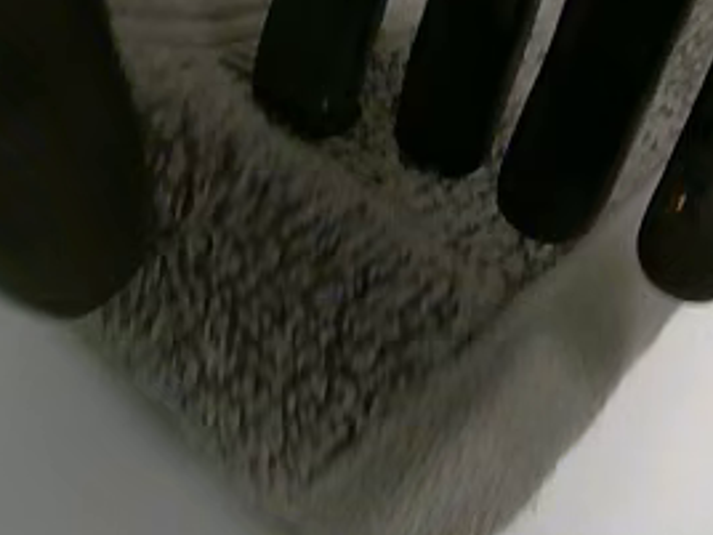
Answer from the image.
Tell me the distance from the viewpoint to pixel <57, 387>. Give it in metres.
0.119 m
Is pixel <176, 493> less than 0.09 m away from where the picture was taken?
No
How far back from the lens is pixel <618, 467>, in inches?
6.6 in
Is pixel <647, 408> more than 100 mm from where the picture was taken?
Yes
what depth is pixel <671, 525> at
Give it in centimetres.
16.9 cm
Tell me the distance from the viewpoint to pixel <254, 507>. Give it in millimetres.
126 mm
